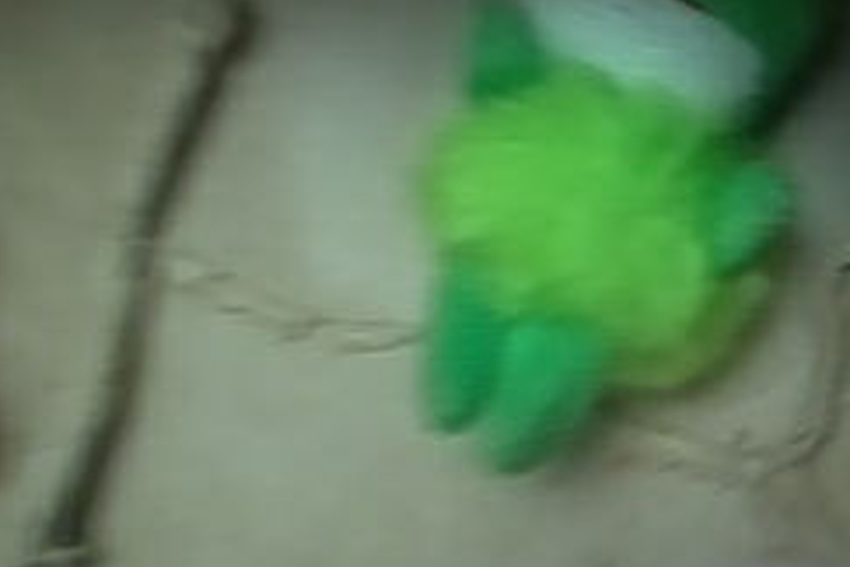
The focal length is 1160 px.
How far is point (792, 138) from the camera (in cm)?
16.5
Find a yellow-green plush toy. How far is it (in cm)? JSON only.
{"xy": [606, 208], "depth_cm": 13.9}
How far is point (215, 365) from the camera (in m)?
0.18
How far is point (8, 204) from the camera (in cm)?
18.5
